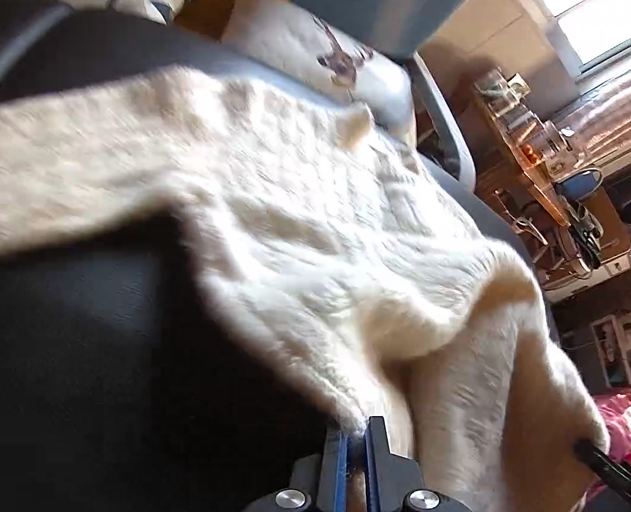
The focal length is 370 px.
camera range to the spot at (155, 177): 6.8 inches
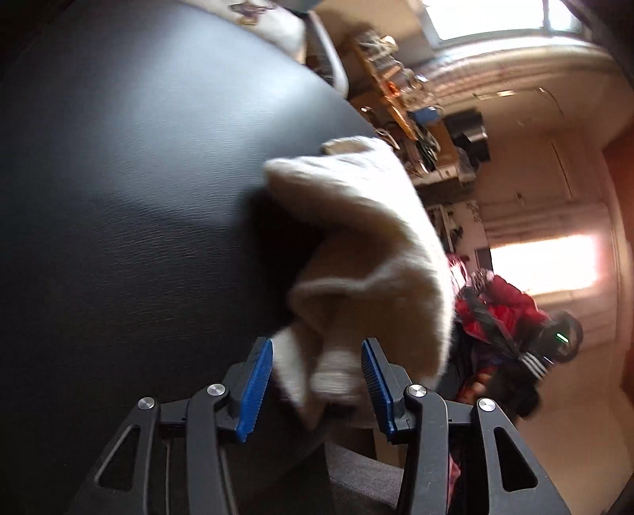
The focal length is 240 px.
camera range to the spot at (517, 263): 71.1 inches
